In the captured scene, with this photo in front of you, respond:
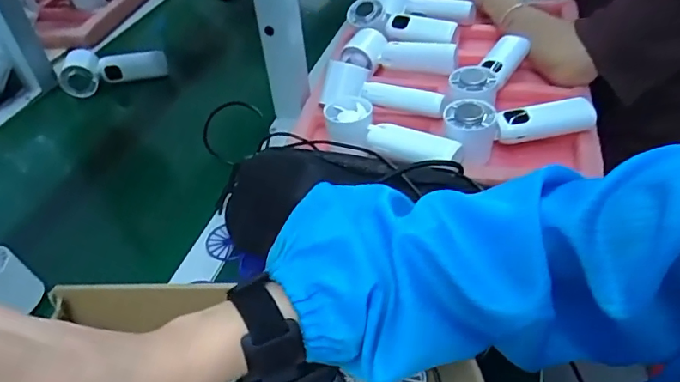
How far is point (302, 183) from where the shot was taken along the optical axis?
0.47 metres

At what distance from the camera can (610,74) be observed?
2.029ft

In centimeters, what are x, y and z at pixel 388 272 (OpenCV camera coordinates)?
(2.8, 4.7, 30.1)

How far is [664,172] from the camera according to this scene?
0.958 feet

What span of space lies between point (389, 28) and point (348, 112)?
0.752 ft

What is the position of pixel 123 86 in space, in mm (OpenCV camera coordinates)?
(-344, -166, 819)

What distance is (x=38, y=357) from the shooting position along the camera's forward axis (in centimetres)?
22.8

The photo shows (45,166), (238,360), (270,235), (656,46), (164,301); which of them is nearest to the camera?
(238,360)

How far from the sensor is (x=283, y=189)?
1.547 ft

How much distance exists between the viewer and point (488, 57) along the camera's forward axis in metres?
0.67

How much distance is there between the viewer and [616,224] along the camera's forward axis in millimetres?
288

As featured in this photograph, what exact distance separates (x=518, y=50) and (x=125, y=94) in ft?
1.96

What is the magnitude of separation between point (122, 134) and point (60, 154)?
10.3cm

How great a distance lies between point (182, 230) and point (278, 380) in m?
0.71

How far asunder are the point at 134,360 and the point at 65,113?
2.299ft

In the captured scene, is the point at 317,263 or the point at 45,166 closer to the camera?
the point at 317,263

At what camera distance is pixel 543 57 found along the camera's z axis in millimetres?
673

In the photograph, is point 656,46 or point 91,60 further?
point 91,60

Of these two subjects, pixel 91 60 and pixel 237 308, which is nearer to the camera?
pixel 237 308

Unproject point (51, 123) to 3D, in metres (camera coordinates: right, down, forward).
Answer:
(-0.468, -0.110, 0.833)

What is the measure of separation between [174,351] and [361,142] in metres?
0.34

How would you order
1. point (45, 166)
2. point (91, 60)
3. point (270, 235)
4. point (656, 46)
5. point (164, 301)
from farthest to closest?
point (45, 166) > point (91, 60) > point (656, 46) > point (270, 235) > point (164, 301)

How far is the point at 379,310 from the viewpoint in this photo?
0.30 metres
